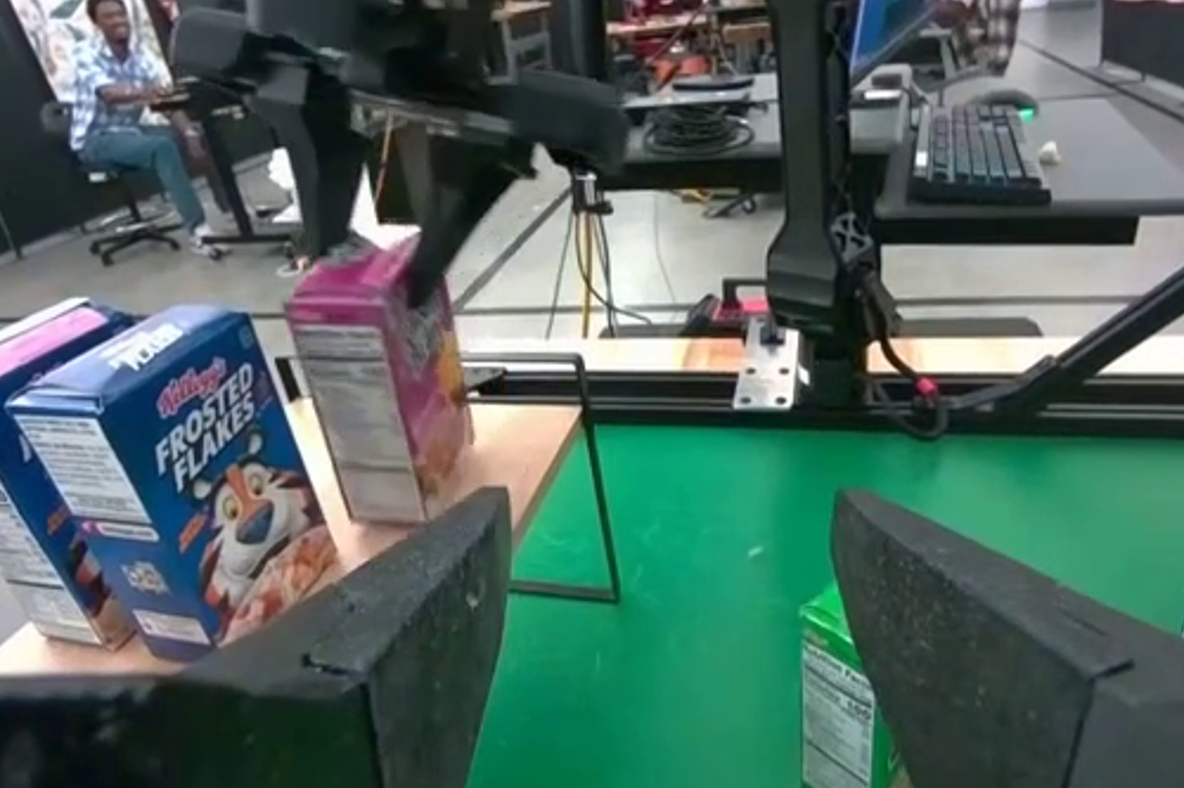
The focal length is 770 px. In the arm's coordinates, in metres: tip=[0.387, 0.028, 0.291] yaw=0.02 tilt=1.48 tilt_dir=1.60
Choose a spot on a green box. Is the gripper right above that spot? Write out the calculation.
Green box: at (851, 760)
Spot straight below the gripper: below the image
Error right in the image ≈ 0.074 m
Error up in the image ≈ 0.142 m
Image right, in the arm's axes = (cos(yaw), sin(yaw)) = (cos(0.02), sin(0.02)) = (1.000, 0.020)
Image up, in the arm's axes = (-sin(yaw), cos(yaw)) = (-0.020, 1.000)
Move = error right · image right + error up · image up = 0.074 · (1.000, 0.020) + 0.142 · (-0.020, 1.000) = (0.071, 0.143) m
Goal = tip + move = (0.387, 0.028) + (0.071, 0.143) = (0.458, 0.171) m
Distance to move = √(0.071² + 0.143²) = 0.160 m
Lined up (within 0.02 m)? 0.160 ≥ 0.02, so no
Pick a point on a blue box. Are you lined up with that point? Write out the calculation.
Blue box: at (157, 429)
Spot straight below the gripper: below the image
Error right in the image ≈ -0.164 m
Error up in the image ≈ 0.132 m
Image right, in the arm's axes = (cos(yaw), sin(yaw)) = (cos(0.02), sin(0.02)) = (1.000, 0.020)
Image up, in the arm's axes = (-sin(yaw), cos(yaw)) = (-0.020, 1.000)
Move = error right · image right + error up · image up = -0.164 · (1.000, 0.020) + 0.132 · (-0.020, 1.000) = (-0.167, 0.129) m
Goal = tip + move = (0.387, 0.028) + (-0.167, 0.129) = (0.220, 0.157) m
Distance to move = √((-0.167)² + 0.129²) = 0.211 m
Lined up (within 0.02 m)? 0.211 ≥ 0.02, so no
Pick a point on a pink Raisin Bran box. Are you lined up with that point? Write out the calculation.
Pink Raisin Bran box: at (377, 351)
Spot straight below the gripper: below the image
Error right in the image ≈ -0.104 m
Error up in the image ≈ 0.189 m
Image right, in the arm's axes = (cos(yaw), sin(yaw)) = (cos(0.02), sin(0.02)) = (1.000, 0.020)
Image up, in the arm's axes = (-sin(yaw), cos(yaw)) = (-0.020, 1.000)
Move = error right · image right + error up · image up = -0.104 · (1.000, 0.020) + 0.189 · (-0.020, 1.000) = (-0.108, 0.187) m
Goal = tip + move = (0.387, 0.028) + (-0.108, 0.187) = (0.279, 0.215) m
Distance to move = √((-0.108)² + 0.187²) = 0.216 m
Lined up (within 0.02 m)? 0.216 ≥ 0.02, so no
